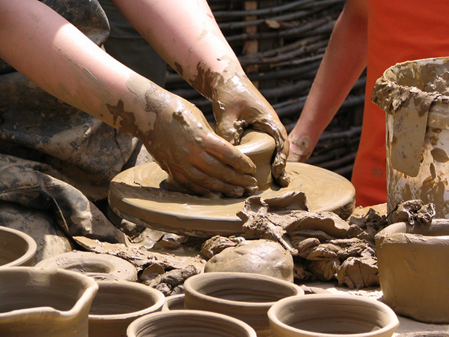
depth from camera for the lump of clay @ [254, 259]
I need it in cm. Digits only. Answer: 92.3
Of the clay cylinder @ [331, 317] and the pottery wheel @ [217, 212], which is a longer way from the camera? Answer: pottery wheel
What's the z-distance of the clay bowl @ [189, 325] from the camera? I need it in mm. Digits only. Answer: 762
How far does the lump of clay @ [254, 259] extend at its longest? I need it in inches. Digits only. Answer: 3.4
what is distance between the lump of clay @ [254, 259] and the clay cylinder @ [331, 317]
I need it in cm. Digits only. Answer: 15.5
